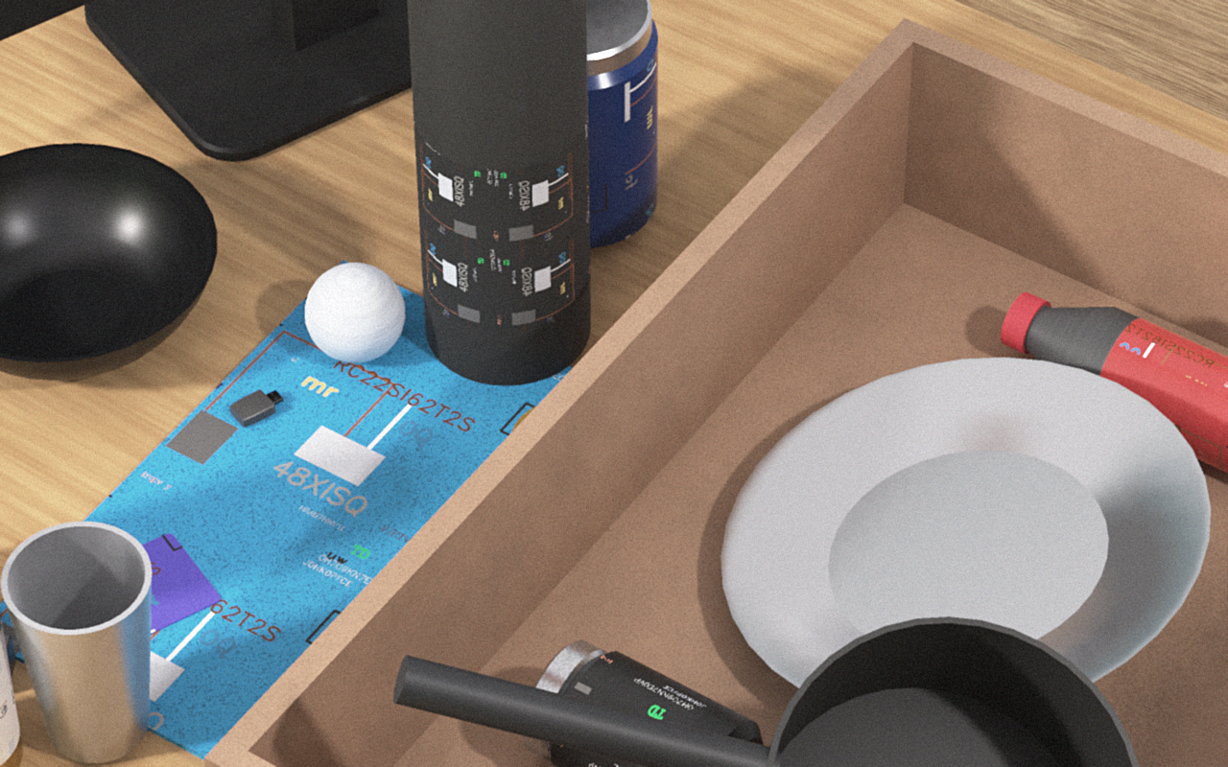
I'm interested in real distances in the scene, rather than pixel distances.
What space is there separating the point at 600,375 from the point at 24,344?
1.160 feet

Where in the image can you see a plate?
(969, 516)

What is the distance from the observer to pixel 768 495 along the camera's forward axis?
210.7cm

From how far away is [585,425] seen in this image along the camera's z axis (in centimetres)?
204.1

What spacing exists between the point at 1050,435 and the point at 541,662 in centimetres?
28.2

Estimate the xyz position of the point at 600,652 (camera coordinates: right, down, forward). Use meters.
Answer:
(-0.007, 0.128, 1.992)

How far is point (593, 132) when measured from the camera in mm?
2194

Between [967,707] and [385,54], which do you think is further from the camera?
[385,54]

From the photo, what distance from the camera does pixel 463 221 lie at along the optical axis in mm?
2108

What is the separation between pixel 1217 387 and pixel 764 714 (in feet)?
0.956

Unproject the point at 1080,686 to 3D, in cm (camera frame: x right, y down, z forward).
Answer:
(20.9, 13.6, 187.7)

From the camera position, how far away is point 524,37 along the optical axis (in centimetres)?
202.0

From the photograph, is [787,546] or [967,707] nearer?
[967,707]

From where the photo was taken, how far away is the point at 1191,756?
2.014m

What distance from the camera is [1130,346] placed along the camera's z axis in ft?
6.996

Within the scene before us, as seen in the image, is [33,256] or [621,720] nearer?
[621,720]

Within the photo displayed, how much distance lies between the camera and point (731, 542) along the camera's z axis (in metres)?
2.085

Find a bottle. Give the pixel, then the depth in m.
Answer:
(1132, 363), 2.129 m

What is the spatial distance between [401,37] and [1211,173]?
0.494 metres
